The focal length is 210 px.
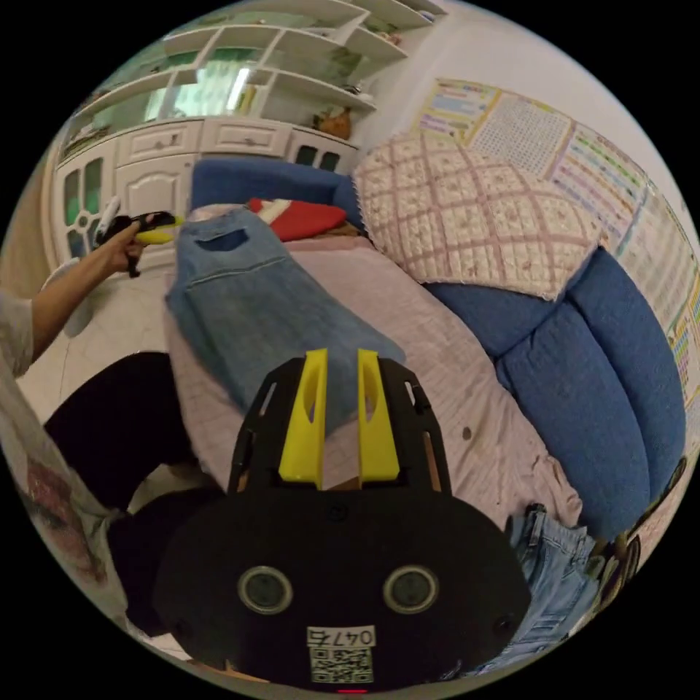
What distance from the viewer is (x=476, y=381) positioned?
46.3 cm

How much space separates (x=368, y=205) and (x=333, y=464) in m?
0.880

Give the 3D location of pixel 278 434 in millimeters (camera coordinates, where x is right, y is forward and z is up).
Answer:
(-28, 71, -29)

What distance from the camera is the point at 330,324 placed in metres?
0.388

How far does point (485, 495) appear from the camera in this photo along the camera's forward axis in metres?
0.284

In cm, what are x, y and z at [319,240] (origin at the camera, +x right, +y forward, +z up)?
(-11.8, 63.4, 40.2)

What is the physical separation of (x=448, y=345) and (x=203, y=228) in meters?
0.770

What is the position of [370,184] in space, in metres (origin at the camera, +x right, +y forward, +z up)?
(0.073, 0.688, 0.730)

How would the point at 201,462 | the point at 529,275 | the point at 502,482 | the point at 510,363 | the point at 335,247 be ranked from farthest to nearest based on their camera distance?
the point at 335,247
the point at 510,363
the point at 529,275
the point at 502,482
the point at 201,462

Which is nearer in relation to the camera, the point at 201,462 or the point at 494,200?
the point at 201,462

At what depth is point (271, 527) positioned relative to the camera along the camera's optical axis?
4.0 cm

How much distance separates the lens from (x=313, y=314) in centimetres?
38.4

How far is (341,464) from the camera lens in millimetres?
253

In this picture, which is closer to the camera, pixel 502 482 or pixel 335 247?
pixel 502 482

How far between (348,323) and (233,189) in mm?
834

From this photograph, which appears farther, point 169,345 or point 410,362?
point 410,362

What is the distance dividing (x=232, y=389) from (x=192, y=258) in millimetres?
347

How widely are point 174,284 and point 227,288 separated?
12.7 cm

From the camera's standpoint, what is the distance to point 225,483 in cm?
19.4

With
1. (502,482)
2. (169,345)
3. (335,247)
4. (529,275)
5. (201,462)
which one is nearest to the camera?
(201,462)

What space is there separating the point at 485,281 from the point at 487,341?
0.589 feet

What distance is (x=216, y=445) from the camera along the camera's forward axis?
0.690 feet

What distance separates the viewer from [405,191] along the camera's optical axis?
607 millimetres
